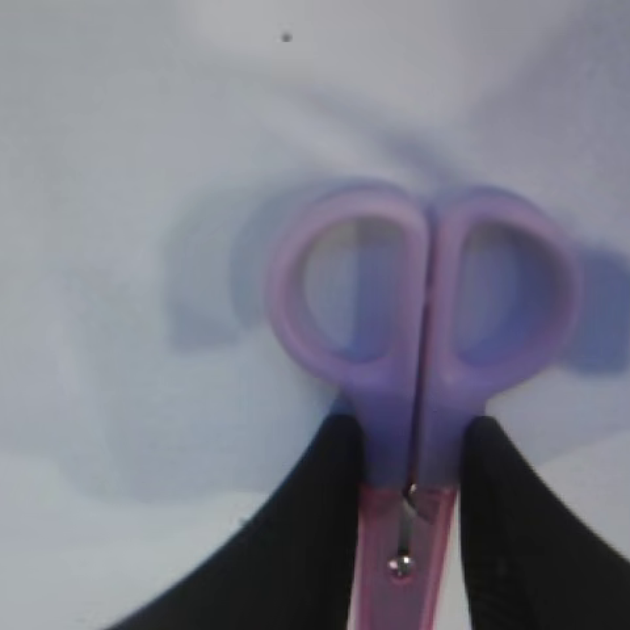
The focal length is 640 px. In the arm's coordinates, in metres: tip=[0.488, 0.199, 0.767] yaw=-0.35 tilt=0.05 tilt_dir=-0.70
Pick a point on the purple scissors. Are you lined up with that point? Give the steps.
Purple scissors: at (418, 316)
Where the gripper would land: (411, 463)
Gap right in the picture ≈ 0.001 m
Gap up in the picture ≈ 0.030 m
Picture right, in the arm's axes = (cos(yaw), sin(yaw)) = (cos(-0.35), sin(-0.35)) = (0.939, -0.343)
Picture up, in the arm's axes = (-sin(yaw), cos(yaw)) = (0.343, 0.939)
Move = gap right * picture right + gap up * picture up = 0.001 * (0.939, -0.343) + 0.030 * (0.343, 0.939) = (0.011, 0.028) m
New position = tip + move = (0.488, 0.199) + (0.011, 0.028) = (0.499, 0.227) m
Distance to move = sqrt(0.011^2 + 0.028^2) = 0.030 m
Lined up (within 0.02 m)? 0.030 >= 0.02, so no
